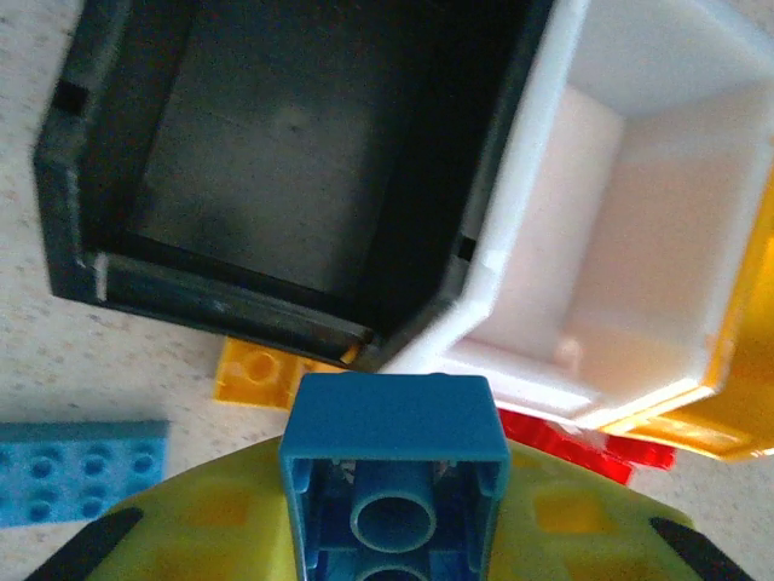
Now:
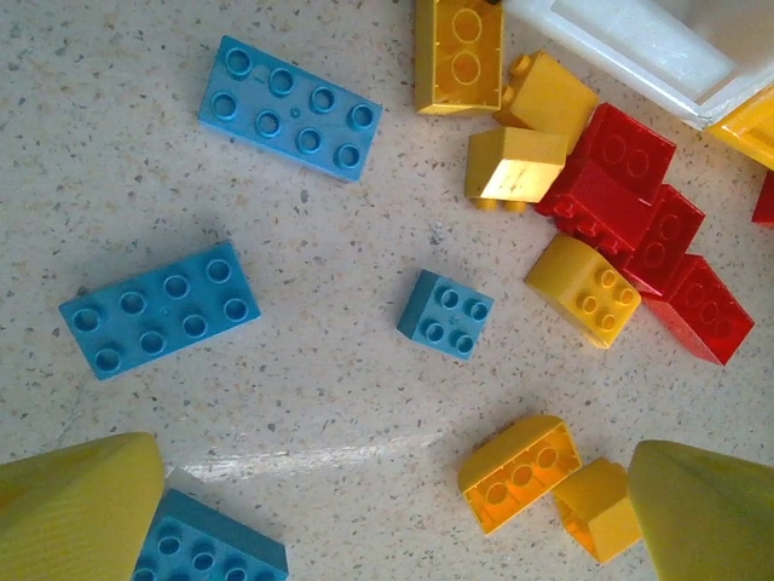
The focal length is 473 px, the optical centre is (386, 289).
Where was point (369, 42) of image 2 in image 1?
[148, 356]
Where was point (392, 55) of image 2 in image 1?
[176, 358]
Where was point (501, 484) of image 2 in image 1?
out of view
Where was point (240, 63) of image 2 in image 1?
out of view
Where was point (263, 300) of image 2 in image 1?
out of view
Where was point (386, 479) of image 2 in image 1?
out of view
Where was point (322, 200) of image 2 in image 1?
hidden
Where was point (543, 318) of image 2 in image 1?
hidden
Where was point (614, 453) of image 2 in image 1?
out of view
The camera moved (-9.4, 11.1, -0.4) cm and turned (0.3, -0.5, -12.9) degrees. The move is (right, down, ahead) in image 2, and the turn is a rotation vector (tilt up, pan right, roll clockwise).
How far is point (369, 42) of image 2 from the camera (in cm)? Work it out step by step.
In image 1: (148, 356)
Lens distortion: small
Without the rotation = (148, 356) rotated by (-0.3, 0.5, 12.9) degrees = (144, 304)
Parallax in y = 304 - 42 = 262 px
Pixels from centre = 304 - 289 = 15 px
Depth = (focal length * move down - pixels from centre * move ahead) / parallax = (473 * 11.1 - 15 * (-0.4)) / 262 = (5250.3 - (-6)) / 262 = 5256.3 / 262 = 20.1 cm
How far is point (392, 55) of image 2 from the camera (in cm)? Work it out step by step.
In image 1: (176, 358)
Lens distortion: small
Without the rotation = (176, 358) rotated by (-0.3, 0.5, 12.9) degrees = (170, 312)
Parallax in y = 312 - 55 = 257 px
Pixels from centre = 312 - 289 = 23 px
Depth = (focal length * move down - pixels from centre * move ahead) / parallax = (473 * 11.1 - 23 * (-0.4)) / 257 = (5250.3 - (-9.2)) / 257 = 5259.5 / 257 = 20.5 cm
